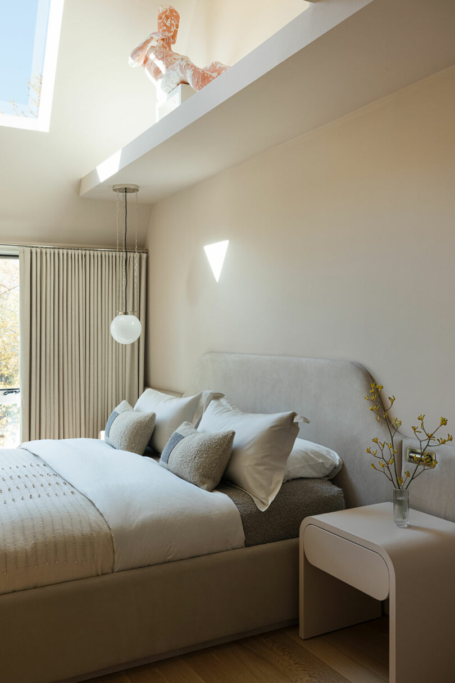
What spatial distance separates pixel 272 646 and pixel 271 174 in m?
2.35

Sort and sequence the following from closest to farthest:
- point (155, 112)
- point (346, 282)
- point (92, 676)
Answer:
point (92, 676)
point (346, 282)
point (155, 112)

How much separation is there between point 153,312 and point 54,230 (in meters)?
1.03

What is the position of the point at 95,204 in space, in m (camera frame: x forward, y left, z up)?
(4.72, 1.05, 1.09)

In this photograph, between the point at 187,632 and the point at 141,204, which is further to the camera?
the point at 141,204

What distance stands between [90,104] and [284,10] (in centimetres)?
153

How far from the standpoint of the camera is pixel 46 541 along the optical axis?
6.75ft

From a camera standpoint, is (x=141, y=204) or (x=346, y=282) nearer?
(x=346, y=282)

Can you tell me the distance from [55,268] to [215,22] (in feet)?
7.16

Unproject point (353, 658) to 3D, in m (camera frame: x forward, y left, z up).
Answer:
(2.22, -0.47, -1.18)

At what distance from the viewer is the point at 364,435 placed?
102 inches

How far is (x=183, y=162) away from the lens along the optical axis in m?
3.56

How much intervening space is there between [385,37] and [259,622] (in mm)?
2191

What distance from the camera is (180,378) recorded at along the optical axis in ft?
14.6

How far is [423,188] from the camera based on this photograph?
236cm

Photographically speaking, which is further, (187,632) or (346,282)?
(346,282)

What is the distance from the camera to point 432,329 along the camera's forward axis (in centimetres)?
232

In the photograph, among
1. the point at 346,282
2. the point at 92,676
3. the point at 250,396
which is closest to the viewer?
the point at 92,676

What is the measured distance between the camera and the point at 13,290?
478 cm

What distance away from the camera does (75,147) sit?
13.8ft

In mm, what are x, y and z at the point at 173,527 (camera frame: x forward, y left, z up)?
(2242, 203, -704)

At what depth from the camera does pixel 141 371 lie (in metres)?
5.00

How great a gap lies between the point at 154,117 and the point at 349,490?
9.61ft
